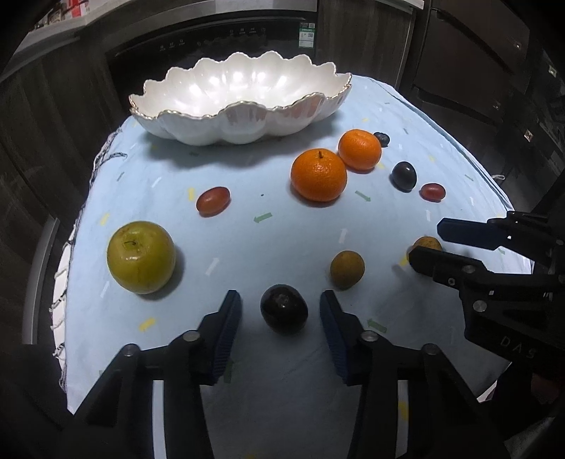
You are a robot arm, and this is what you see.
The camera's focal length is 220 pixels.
I wonder if the point at (x=267, y=142) is further away from the camera than the point at (x=124, y=259).
(a) No (b) Yes
b
Which of the point at (x=422, y=354) and the point at (x=200, y=107) is the camera farther from?
(a) the point at (x=422, y=354) (b) the point at (x=200, y=107)
b
Estimate how far from the lens the point at (x=116, y=152) is.
(a) 97.3 cm (b) 21.9 cm (c) 59.2 cm (d) 36.1 cm
b
How much distance separates the camera from the point at (x=249, y=188)?
(a) 10.7 cm (b) 18.2 cm (c) 6.3 cm
b
